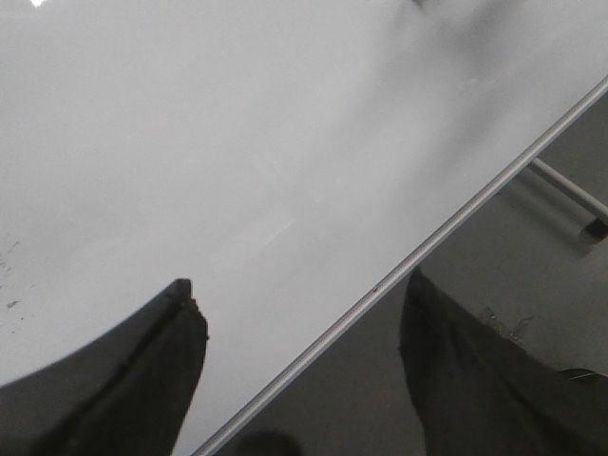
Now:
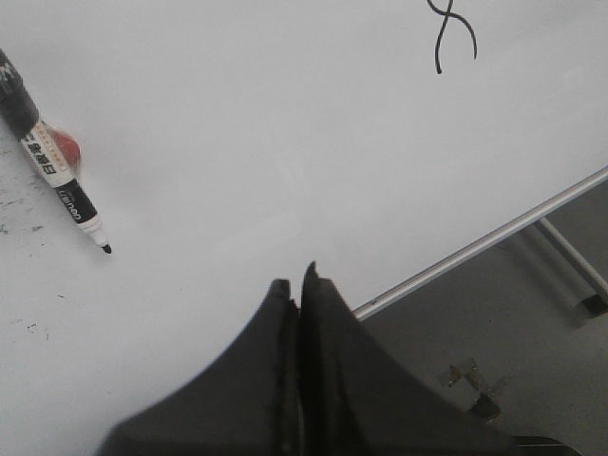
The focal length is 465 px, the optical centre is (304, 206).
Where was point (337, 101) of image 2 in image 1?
[289, 105]
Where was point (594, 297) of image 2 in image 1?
[595, 222]
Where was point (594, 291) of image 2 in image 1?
[594, 216]
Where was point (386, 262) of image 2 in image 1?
[376, 249]
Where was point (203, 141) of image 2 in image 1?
[162, 177]
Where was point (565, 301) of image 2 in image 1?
[568, 232]
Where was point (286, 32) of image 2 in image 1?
[219, 50]
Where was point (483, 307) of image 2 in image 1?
[489, 255]
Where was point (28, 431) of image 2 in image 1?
out of view
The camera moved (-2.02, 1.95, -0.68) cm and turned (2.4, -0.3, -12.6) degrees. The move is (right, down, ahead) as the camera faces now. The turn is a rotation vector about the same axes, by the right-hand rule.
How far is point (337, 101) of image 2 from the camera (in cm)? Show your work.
Same point in image 1: (289, 105)
Lens distortion: small
With the camera's turn undone = (289, 105) rotated by (-2.4, 0.3, 12.6) degrees = (312, 125)
Parallax in x = 312 - 337 = -25 px
Pixels from centre = 312 - 304 = 8 px
Depth = (focal length * move right - pixels from centre * move ahead) / parallax = (465 * (-2.02) - 8 * (-0.68)) / (-25) = (-939.3 - (-5.44)) / (-25) = -933.86 / (-25) = 37.4 cm
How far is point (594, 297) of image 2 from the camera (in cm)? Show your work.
Same point in image 1: (595, 222)
Lens distortion: small
With the camera's turn undone = (595, 222) rotated by (-2.4, 0.3, 12.6) degrees = (587, 305)
Parallax in y = 305 - 297 = 8 px, too small to triangulate
Estimated depth: about 121.8 cm
